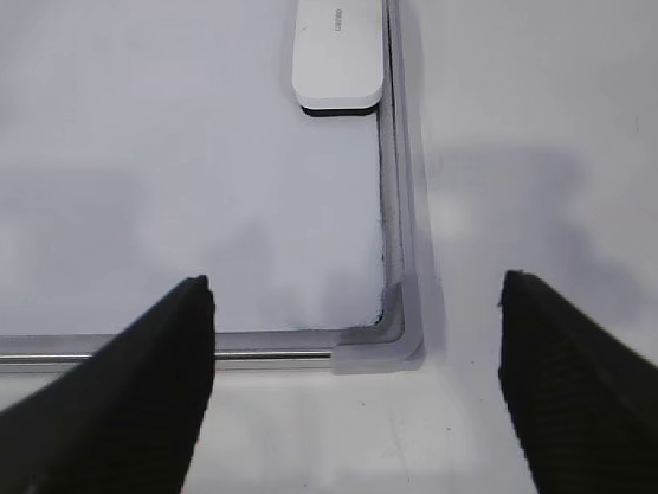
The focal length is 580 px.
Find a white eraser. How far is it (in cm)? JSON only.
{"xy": [337, 66], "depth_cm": 38.2}
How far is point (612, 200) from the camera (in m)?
0.36
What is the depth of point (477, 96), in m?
0.41
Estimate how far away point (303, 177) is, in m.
0.37
